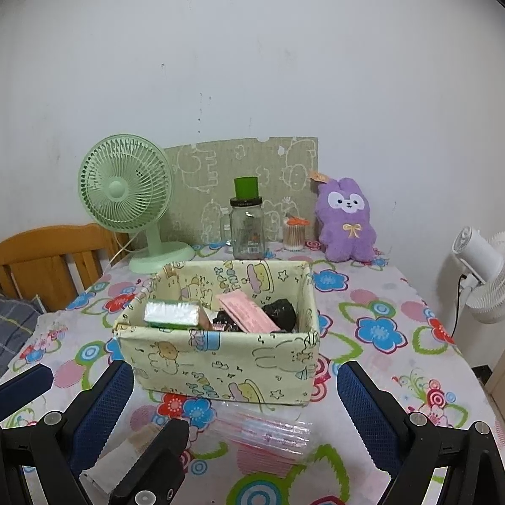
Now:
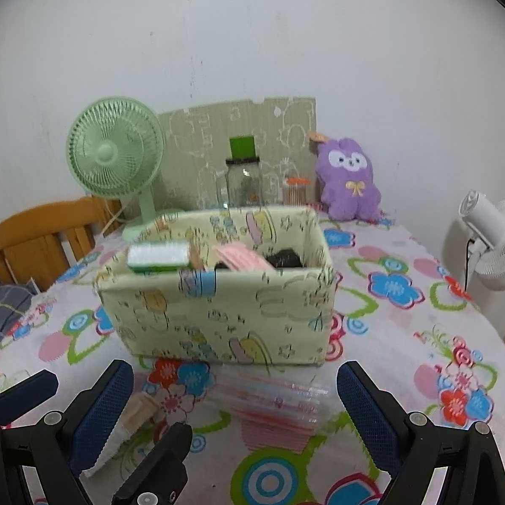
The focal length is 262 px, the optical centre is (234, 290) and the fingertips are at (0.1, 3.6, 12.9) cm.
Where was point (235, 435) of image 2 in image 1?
[231, 461]
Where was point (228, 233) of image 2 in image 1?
[230, 282]
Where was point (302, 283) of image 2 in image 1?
[291, 344]
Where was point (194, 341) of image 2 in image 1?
[199, 383]
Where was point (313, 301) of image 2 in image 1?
[300, 358]
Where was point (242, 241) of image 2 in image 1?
[243, 290]
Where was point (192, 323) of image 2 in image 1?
[198, 369]
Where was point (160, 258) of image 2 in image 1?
[173, 317]
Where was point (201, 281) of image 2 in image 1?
[207, 339]
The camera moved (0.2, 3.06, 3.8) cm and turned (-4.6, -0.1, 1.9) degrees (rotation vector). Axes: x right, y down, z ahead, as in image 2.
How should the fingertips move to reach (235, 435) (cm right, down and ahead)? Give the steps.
Match in image 1: (231, 461)
Lens distortion: too large to triangulate
Depth by eye: about 17.4 cm
Right of the camera: about 0.1 cm
Down from the camera: about 10.8 cm
From the fingertips = (right, down, depth) - fingertips = (0.1, 10.8, 17.4) - (0.1, 3.6, 12.9) = (0.0, 7.2, 4.5) cm
Would the fingertips close on that exact spot? no
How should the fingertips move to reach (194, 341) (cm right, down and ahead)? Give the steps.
Match in image 1: (199, 383)
Lens distortion: too large to triangulate
Depth by eye: about 21.8 cm
Right of the camera: about -3.4 cm
Down from the camera: about 4.4 cm
From the fingertips = (right, down, depth) - fingertips = (-3.4, 4.4, 21.8) - (0.1, 3.6, 12.9) = (-3.5, 0.8, 8.9) cm
Would the fingertips close on that exact spot? no
